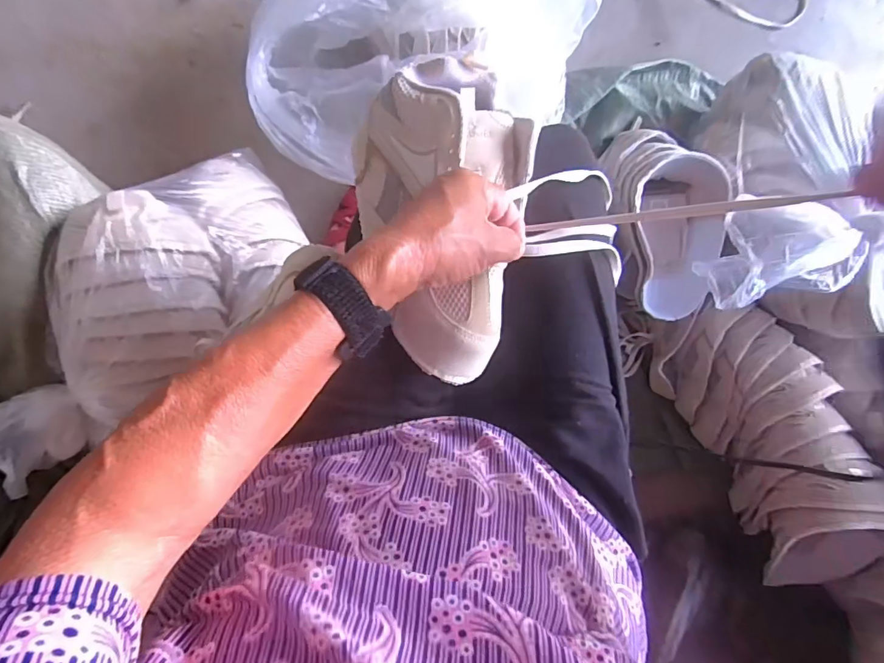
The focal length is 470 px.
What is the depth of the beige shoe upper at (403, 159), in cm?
34.8
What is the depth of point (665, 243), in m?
0.67
